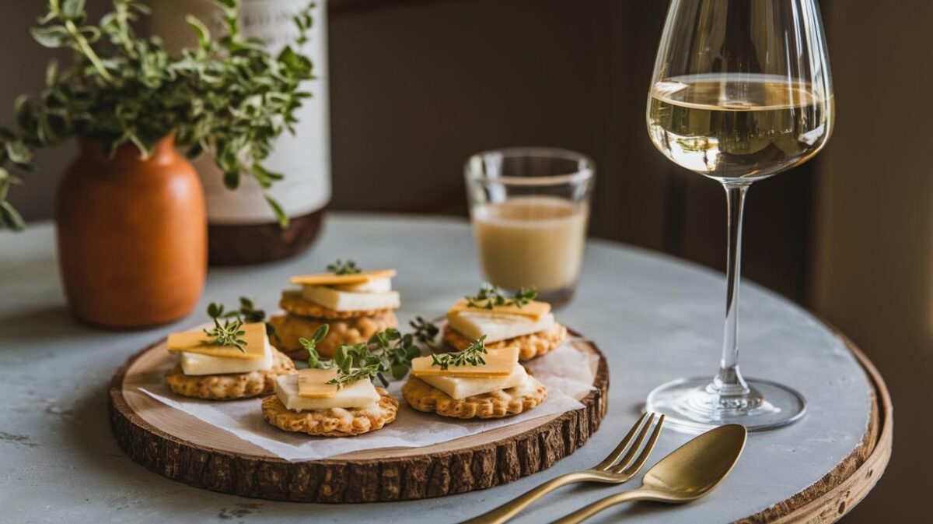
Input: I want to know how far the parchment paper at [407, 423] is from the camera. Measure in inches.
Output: 24.4 in
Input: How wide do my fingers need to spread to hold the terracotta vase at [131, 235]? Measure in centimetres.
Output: 7.3 cm
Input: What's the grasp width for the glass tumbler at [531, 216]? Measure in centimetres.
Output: 6.3 cm
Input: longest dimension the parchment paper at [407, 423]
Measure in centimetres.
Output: 17.8 cm
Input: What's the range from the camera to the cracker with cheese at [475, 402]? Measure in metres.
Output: 0.620 m
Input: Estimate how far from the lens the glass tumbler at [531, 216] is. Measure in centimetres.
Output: 84.7 cm
